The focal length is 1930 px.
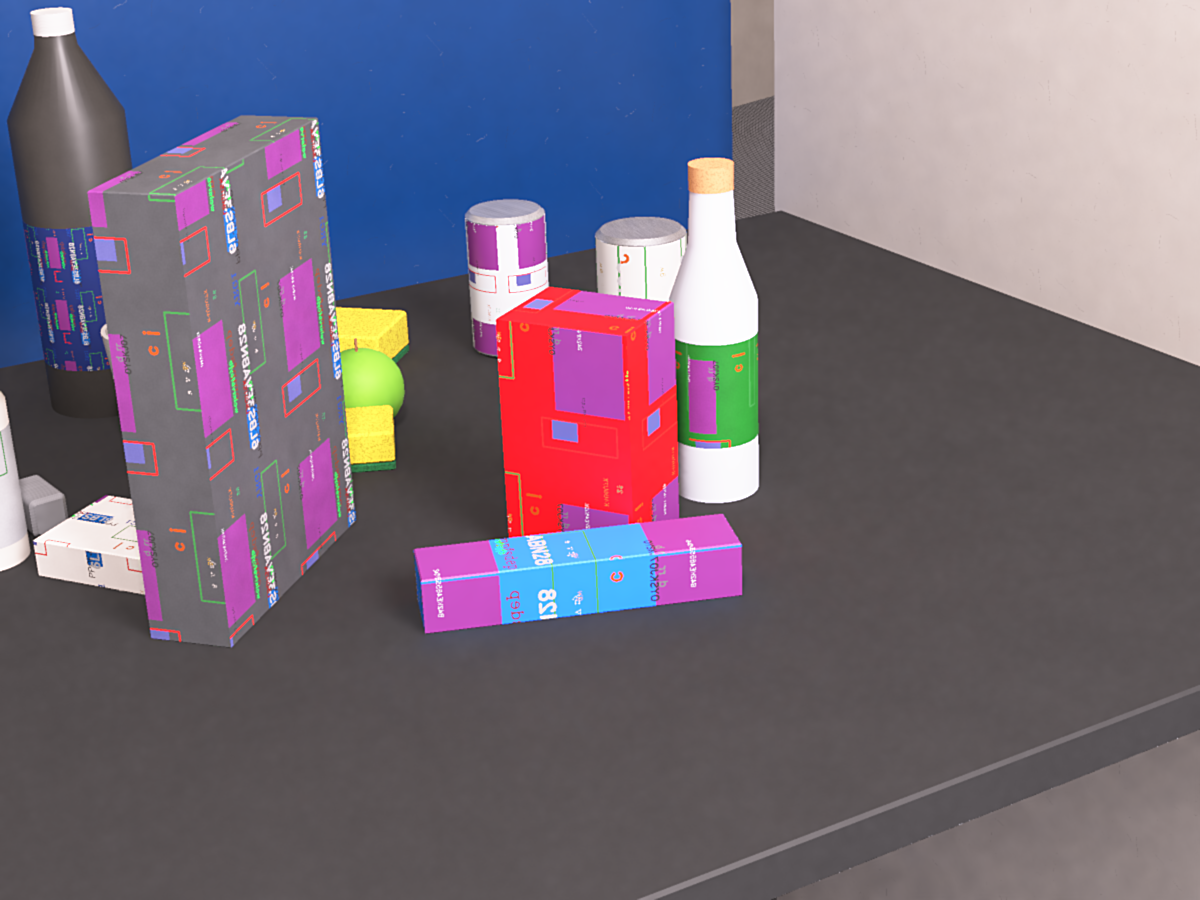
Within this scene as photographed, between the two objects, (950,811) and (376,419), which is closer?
(950,811)

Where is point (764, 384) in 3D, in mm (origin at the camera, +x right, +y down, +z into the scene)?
(131, -52, 1535)

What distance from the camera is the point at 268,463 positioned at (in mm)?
1185

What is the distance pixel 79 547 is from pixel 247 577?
5.42 inches

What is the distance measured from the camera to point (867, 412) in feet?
4.826

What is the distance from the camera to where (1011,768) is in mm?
1012

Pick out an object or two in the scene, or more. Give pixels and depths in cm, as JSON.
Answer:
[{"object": "can", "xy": [503, 263], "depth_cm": 157.5}, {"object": "plug", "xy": [42, 505], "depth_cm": 130.8}]

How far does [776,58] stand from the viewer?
6.400ft

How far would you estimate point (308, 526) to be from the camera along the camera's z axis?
4.095 ft

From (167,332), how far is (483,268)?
20.73 inches

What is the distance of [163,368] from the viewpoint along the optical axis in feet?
3.590

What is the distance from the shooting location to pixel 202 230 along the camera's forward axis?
1083 millimetres

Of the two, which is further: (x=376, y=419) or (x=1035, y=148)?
(x=1035, y=148)

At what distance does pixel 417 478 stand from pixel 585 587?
10.00 inches

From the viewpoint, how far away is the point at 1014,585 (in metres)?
1.194

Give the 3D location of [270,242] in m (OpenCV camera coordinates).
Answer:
(-0.199, -0.125, 1.165)

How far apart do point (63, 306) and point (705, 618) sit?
0.613m
